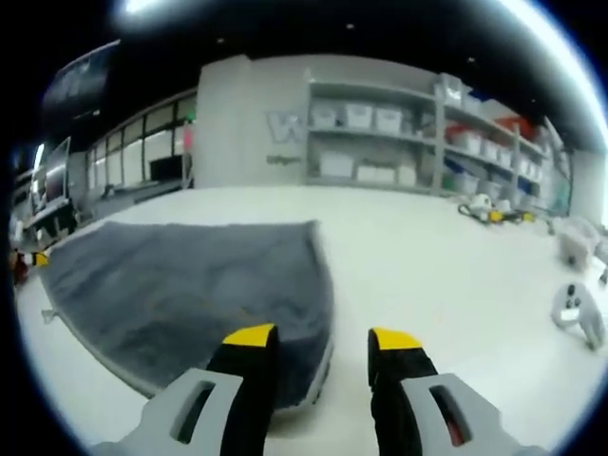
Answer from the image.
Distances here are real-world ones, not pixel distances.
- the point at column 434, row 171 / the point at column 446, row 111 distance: 3.1 ft.
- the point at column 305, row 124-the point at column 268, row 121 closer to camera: The point at column 305, row 124.
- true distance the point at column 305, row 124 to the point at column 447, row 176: 6.7 ft.
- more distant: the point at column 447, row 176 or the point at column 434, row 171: The point at column 447, row 176.
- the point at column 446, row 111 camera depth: 6.0 ft.
